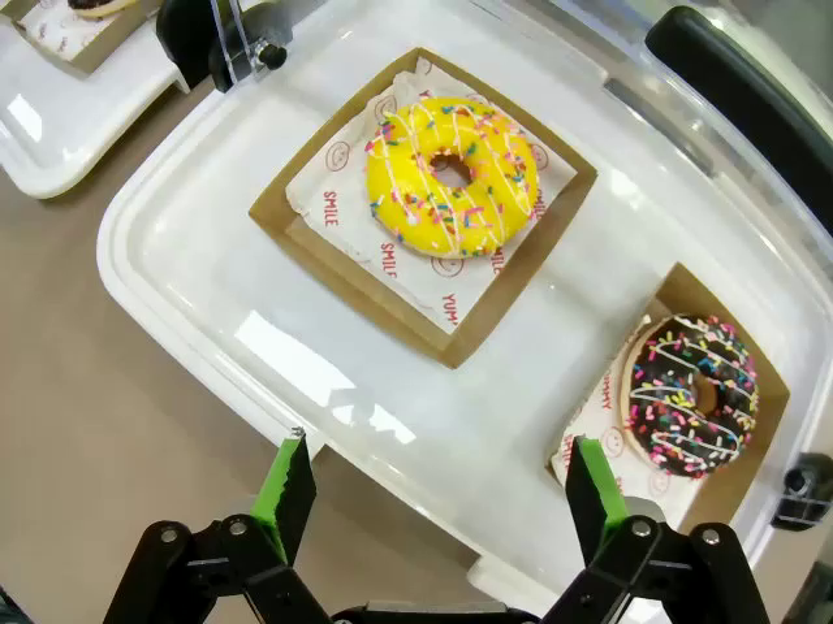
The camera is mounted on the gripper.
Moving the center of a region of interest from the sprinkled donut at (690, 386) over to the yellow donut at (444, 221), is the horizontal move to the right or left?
left
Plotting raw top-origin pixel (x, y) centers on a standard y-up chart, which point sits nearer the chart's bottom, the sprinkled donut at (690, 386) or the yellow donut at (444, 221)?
the yellow donut
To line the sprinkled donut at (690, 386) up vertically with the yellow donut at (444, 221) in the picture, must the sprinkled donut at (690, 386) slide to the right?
no
